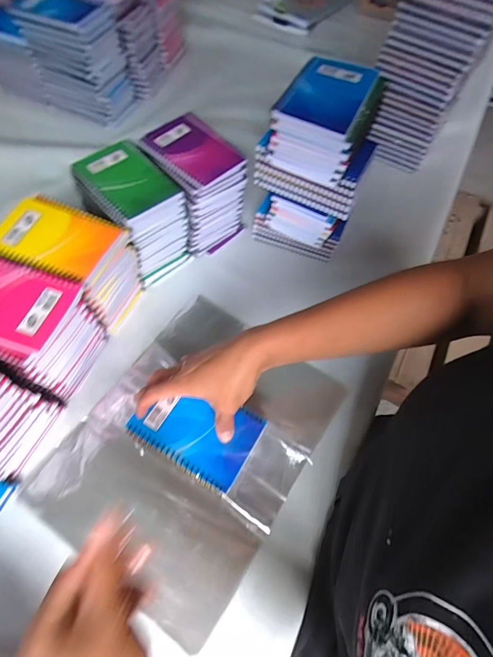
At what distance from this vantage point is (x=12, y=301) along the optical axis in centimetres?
35.5

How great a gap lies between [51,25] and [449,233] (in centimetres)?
142.7

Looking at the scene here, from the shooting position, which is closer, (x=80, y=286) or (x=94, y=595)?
(x=94, y=595)

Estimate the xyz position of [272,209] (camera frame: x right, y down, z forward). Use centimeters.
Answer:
(3.7, -16.6, 49.8)

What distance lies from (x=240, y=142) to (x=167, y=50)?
25.9 cm

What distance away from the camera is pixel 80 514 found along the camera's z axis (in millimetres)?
391

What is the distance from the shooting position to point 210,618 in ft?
1.180

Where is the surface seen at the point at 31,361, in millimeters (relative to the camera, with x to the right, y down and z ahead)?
(-202, 31, 334)

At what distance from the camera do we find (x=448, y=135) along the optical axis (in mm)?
749

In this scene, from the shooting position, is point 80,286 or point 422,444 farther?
point 80,286

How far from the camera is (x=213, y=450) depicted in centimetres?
37.9

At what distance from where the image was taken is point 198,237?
21.19 inches

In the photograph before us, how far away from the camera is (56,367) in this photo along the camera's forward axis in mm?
389

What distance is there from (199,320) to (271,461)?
212 mm

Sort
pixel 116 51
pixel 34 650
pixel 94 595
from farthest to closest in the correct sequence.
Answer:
pixel 116 51 > pixel 94 595 > pixel 34 650

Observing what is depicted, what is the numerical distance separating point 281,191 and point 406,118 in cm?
32.9

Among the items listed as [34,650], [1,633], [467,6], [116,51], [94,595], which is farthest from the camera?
[116,51]

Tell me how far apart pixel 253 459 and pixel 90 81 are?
2.249 feet

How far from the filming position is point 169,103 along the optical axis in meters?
0.794

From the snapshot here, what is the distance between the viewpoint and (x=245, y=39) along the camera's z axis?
3.000 ft

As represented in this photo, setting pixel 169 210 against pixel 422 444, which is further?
pixel 169 210

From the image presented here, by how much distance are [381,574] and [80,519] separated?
12.71 inches

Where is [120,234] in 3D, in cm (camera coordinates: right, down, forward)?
(-14.8, -11.0, 41.8)
